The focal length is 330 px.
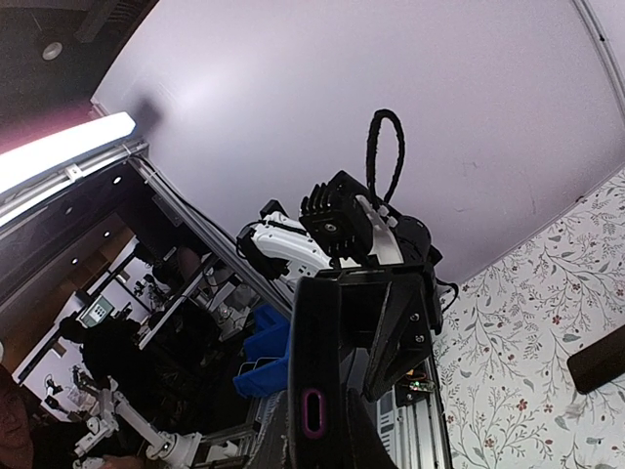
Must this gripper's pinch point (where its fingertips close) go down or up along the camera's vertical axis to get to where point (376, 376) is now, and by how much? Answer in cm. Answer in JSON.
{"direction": "down", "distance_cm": 3.2}

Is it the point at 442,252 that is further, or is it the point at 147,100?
the point at 442,252

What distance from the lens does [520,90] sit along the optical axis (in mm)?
566

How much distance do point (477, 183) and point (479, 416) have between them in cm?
48.0

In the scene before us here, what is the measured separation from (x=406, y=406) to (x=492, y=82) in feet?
2.191

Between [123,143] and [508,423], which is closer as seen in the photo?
[508,423]

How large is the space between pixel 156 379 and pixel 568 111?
3.486 m

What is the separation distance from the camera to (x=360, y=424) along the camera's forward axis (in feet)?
0.221

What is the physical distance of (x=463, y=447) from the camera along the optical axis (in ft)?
1.355

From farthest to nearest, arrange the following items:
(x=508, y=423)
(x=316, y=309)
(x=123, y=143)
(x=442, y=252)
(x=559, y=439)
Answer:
(x=442, y=252), (x=123, y=143), (x=508, y=423), (x=559, y=439), (x=316, y=309)

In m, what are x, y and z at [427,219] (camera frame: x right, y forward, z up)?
(0.258, 0.728, 0.031)

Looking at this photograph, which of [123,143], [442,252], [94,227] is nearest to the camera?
[123,143]

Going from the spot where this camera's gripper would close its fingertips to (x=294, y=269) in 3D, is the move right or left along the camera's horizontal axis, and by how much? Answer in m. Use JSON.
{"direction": "left", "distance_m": 0.035}

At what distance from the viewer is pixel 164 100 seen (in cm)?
65.6

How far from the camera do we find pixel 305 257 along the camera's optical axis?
45.0cm

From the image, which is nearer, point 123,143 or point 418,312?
point 418,312

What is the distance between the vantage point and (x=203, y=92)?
0.643 metres

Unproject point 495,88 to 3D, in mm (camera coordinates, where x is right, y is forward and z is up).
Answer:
(375, 574, 298)

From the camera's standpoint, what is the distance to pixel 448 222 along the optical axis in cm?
72.5

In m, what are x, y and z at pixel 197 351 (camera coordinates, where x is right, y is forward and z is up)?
(-1.326, 3.492, -1.351)

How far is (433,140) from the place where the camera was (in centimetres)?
64.4

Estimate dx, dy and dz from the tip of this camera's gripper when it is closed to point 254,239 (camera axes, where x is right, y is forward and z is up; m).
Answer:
(-0.094, 0.421, 0.041)

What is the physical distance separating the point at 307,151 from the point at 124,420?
970 millimetres

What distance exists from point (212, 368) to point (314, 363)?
3.709 m

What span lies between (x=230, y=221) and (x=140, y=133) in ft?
1.026

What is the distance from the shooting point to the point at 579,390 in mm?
335

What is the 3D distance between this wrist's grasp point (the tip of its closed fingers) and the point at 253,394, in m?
0.910
